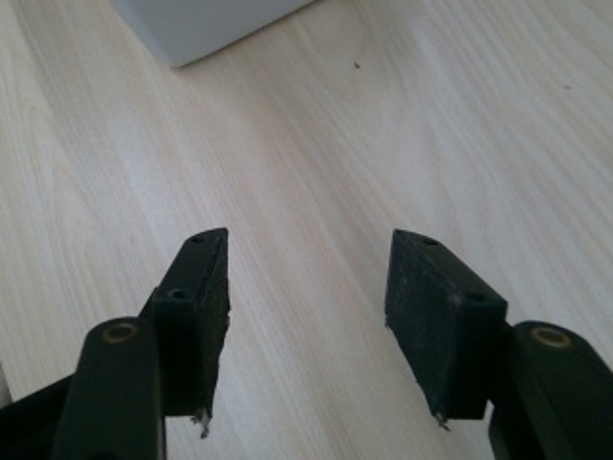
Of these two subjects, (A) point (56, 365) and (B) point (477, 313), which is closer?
(B) point (477, 313)

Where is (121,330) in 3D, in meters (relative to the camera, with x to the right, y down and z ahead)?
(-0.031, 0.017, 0.067)

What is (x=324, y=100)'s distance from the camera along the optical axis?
22.2 centimetres

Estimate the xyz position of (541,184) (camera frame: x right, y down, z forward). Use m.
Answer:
(0.112, -0.022, 0.210)

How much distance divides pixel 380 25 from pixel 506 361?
0.203 metres

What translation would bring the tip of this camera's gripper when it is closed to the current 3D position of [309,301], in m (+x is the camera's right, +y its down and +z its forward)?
(0.003, 0.029, 0.094)

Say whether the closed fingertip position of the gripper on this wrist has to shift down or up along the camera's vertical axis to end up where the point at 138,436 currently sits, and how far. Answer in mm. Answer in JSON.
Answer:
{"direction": "down", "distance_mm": 18}

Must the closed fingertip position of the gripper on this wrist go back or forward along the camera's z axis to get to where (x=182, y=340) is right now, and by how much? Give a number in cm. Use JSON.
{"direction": "back", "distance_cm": 4.2}

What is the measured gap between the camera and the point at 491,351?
7.4 cm

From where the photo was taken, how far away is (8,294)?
21.5cm

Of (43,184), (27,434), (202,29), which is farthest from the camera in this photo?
(43,184)

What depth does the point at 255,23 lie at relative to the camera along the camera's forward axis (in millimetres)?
219

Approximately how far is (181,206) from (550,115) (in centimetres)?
19.1

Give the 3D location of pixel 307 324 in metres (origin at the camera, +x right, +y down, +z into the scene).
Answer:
(0.000, 0.047, 0.205)

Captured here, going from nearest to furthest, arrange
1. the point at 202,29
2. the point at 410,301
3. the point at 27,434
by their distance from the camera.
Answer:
the point at 27,434 < the point at 410,301 < the point at 202,29

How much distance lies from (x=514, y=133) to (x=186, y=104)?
0.558 ft

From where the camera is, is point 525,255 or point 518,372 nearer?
point 518,372

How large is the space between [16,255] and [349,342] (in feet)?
0.615

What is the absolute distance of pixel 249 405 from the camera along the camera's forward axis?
0.659ft

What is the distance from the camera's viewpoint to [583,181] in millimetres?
209

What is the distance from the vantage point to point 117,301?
0.211m

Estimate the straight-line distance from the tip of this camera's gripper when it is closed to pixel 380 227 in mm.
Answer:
105

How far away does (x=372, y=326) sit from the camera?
20.4cm

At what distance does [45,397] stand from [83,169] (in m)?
0.194

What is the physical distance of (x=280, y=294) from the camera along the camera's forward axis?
0.208 metres
